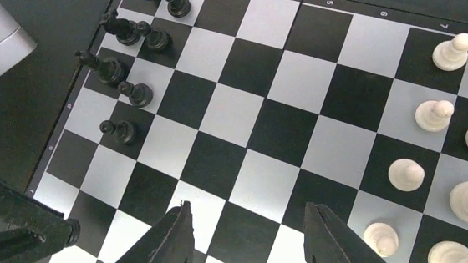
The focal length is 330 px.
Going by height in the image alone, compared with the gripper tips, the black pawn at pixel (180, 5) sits higher.
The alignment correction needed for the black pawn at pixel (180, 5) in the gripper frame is 1.7 inches left and 1.6 inches up.
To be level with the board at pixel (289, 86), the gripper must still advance 4.2 inches.
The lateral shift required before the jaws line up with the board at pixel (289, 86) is 1.0 inches right.
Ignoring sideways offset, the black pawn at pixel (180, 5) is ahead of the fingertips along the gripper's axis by 5.9 inches.
